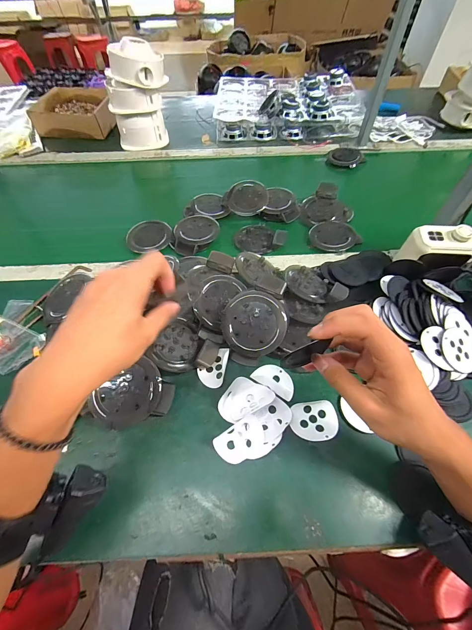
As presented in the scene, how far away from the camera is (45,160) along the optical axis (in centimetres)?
76.8

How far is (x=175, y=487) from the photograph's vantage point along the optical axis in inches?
12.53

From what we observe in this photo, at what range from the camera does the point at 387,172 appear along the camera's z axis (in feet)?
2.570

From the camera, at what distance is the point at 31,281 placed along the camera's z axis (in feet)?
1.660

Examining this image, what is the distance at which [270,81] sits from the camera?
94.9 centimetres

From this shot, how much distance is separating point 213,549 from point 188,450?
0.327ft

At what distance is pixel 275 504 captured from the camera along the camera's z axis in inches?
12.12

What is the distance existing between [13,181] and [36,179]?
0.059 m

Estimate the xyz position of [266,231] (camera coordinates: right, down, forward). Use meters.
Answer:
(0.063, -0.172, 0.573)

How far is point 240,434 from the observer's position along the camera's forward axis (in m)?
0.343

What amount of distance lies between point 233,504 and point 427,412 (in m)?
0.221

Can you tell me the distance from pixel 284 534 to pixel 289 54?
6.670 feet

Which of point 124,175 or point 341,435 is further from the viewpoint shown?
point 124,175

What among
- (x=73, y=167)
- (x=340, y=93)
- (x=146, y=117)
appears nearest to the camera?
(x=146, y=117)

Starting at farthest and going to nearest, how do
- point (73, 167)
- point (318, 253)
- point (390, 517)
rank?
point (73, 167)
point (318, 253)
point (390, 517)

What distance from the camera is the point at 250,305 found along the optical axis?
39.4 cm

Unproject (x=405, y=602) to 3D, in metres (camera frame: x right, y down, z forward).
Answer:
(0.323, 0.547, 0.529)

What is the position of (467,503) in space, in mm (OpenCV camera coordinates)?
(206, 167, 247)

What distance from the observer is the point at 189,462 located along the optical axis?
1.096 feet

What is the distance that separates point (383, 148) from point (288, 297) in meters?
0.641

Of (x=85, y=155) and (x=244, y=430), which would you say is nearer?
(x=244, y=430)

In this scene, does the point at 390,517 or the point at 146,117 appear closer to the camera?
the point at 390,517

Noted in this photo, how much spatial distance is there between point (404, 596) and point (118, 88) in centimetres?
125.8
